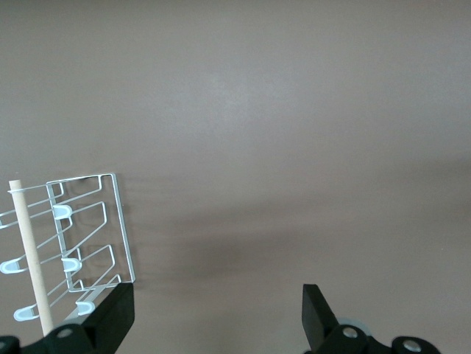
- How would you describe where the pale wooden dowel at 15,184 is, relative to the fingers, on all three gripper axes? No need to be exact.
- Move 28 cm left, 4 cm up and 20 cm forward.
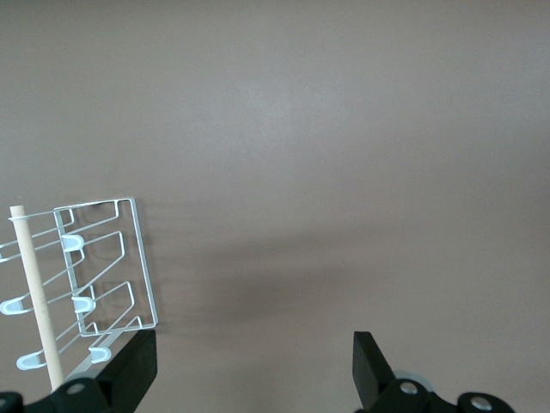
- How would you describe where the pale wooden dowel at 18,211 is, relative to the fingers, on all three gripper axes? No need to be exact.
- Move 28 cm left, 4 cm up and 20 cm forward.
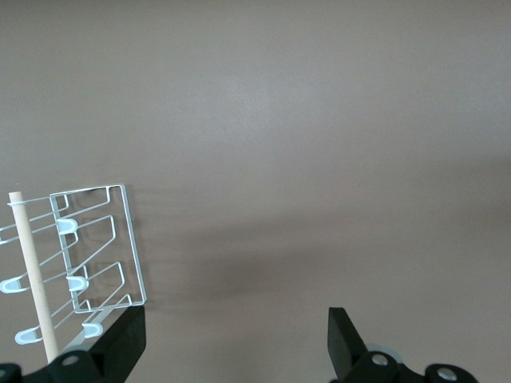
- How would you describe where the pale wooden dowel at 18,209 is, relative to the fingers, on all three gripper axes? No need to be exact.
- Move 27 cm left, 3 cm up and 20 cm forward.
